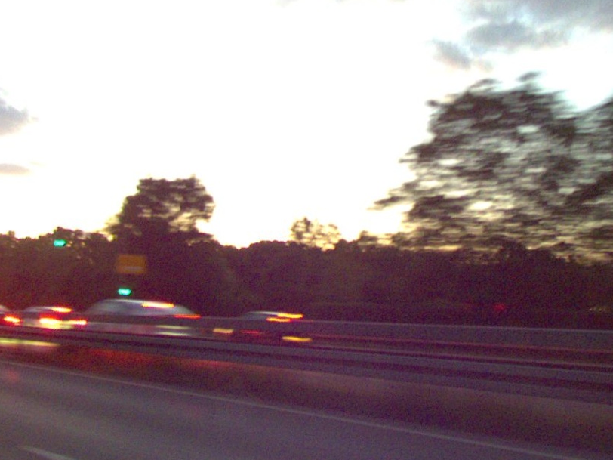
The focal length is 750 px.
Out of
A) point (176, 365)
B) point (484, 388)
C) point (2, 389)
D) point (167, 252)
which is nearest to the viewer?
point (484, 388)

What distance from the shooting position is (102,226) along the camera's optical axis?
6246cm

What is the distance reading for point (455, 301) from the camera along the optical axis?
127 feet

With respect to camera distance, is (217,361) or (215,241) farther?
(215,241)

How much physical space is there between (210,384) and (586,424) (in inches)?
239

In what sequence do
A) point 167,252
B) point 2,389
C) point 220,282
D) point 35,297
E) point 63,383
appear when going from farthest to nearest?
point 35,297, point 220,282, point 167,252, point 63,383, point 2,389

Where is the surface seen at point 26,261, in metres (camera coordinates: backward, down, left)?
(-74.32, 3.10, 27.86)

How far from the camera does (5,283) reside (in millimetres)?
71118

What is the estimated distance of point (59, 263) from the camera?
63.4 m

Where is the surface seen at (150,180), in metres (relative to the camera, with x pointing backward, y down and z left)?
(-55.05, -3.45, 11.37)

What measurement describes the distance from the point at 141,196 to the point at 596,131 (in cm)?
3389

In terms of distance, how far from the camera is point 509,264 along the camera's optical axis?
35069 mm

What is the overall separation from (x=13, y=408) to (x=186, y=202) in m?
44.6

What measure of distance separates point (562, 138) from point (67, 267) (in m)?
43.1

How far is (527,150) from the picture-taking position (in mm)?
33917

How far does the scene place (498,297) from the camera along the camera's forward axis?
4175cm

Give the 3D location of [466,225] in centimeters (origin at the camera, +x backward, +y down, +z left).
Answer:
(-3665, -17, -771)

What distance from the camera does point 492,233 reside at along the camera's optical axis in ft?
111

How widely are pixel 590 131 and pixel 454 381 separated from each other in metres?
28.6

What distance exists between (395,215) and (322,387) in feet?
94.4

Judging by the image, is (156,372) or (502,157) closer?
(156,372)

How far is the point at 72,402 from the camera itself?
1061 cm
